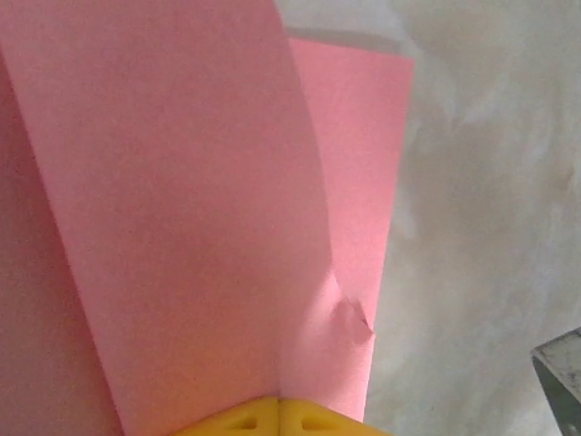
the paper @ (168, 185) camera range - 7 centimetres
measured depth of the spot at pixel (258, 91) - 8 centimetres
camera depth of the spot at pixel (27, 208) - 6 centimetres
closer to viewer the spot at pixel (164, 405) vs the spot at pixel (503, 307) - the spot at pixel (164, 405)
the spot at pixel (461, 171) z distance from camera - 12 centimetres
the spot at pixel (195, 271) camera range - 7 centimetres
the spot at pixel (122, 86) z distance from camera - 6 centimetres
